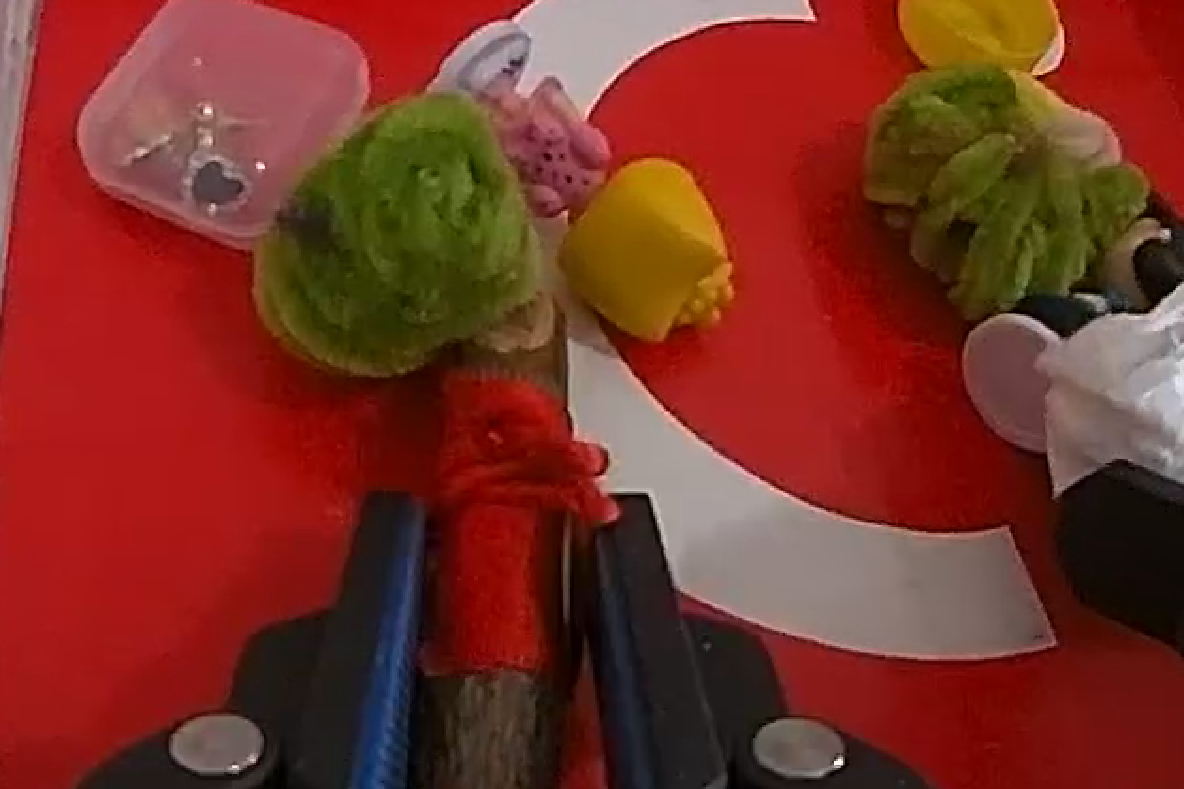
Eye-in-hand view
Trading the positions of the yellow toy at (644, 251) and the green yarn ball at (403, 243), which of them, the yellow toy or the green yarn ball, moves to the left?
a) the yellow toy
b) the green yarn ball
a
If a cursor moved straight across the picture from left to right, would it pass the green yarn ball before the yellow toy?
a) no
b) yes
b
